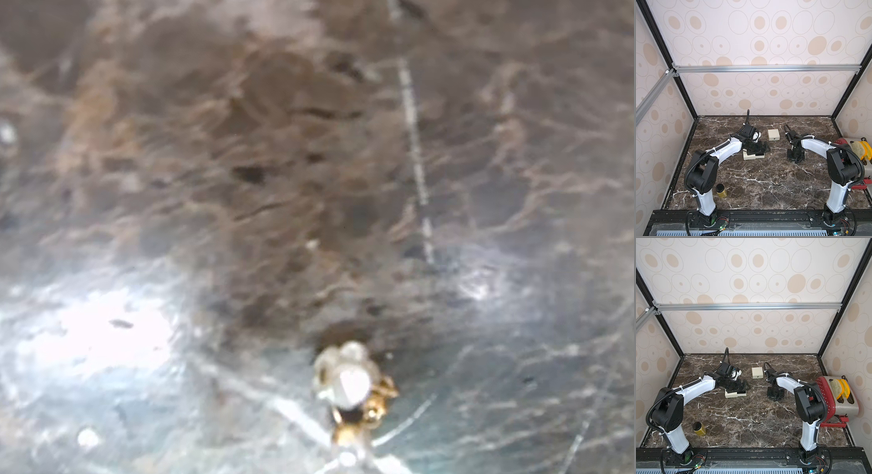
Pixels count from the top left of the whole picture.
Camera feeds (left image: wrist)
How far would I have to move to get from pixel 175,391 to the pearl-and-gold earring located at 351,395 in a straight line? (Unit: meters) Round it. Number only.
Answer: 0.03
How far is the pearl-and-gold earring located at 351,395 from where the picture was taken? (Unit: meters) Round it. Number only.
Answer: 0.10
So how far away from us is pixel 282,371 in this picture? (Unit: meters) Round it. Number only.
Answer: 0.10
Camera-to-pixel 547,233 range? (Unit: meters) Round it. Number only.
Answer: 0.09
